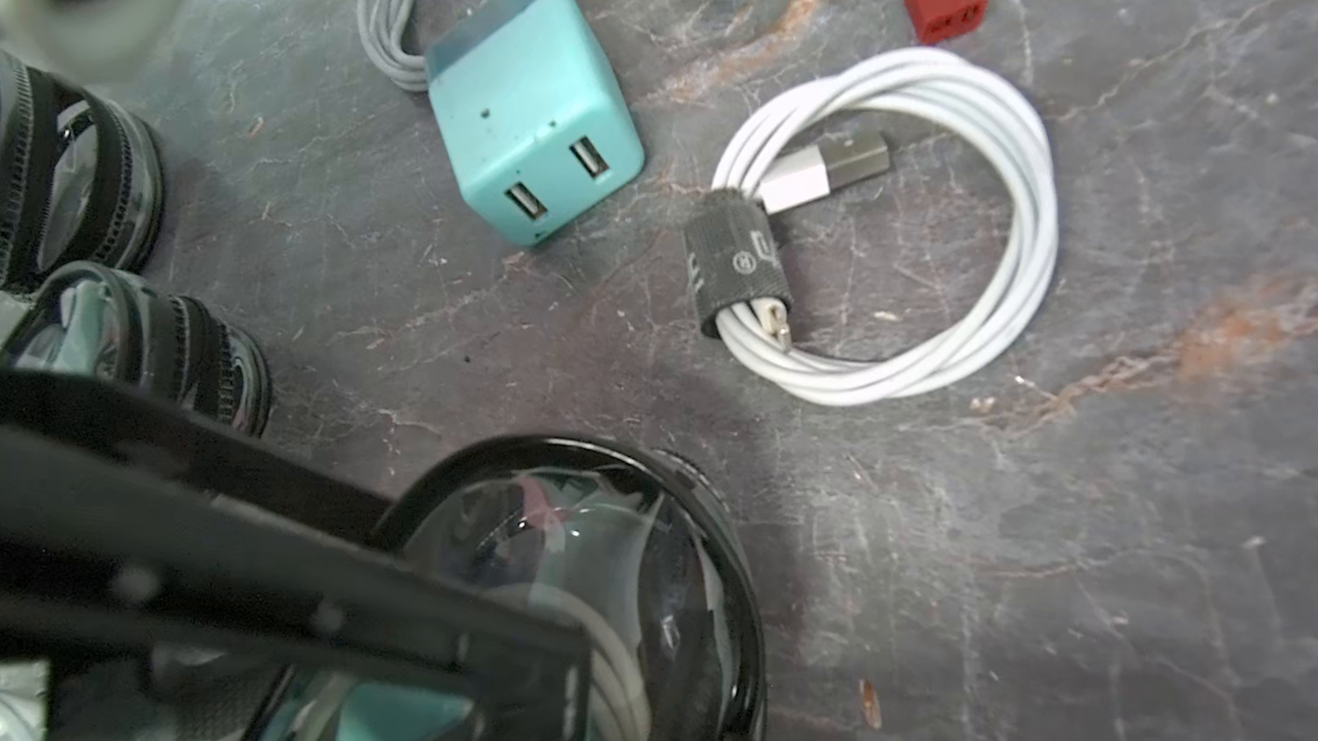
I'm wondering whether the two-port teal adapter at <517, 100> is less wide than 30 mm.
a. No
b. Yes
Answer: a
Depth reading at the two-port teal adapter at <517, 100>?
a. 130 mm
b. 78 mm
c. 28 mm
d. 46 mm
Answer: a
